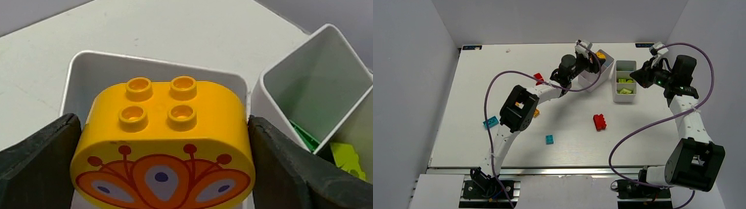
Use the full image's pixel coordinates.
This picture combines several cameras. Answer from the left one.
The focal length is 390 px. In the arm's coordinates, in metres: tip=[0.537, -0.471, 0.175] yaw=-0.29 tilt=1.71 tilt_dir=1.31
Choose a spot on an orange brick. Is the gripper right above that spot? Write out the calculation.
Orange brick: pixel (163, 127)
Going straight down, the gripper lands at: (164, 125)
Gap right in the picture ~ -0.003 m
Gap up in the picture ~ -0.018 m
Picture right, in the arm's axes = (cos(yaw), sin(yaw)) = (cos(-0.29), sin(-0.29)) = (0.958, -0.286)
Picture up, in the arm's axes = (-sin(yaw), cos(yaw)) = (0.286, 0.958)
Move = gap right * picture right + gap up * picture up = -0.003 * (0.958, -0.286) + (-0.018) * (0.286, 0.958) = (-0.008, -0.016) m
Goal = tip + move = (0.537, -0.471) + (-0.008, -0.016) = (0.529, -0.487) m
Distance to move = sqrt((-0.008)**2 + (-0.016)**2) = 0.018 m
Lined up (within 0.02 m)? 0.018 < 0.02, so yes
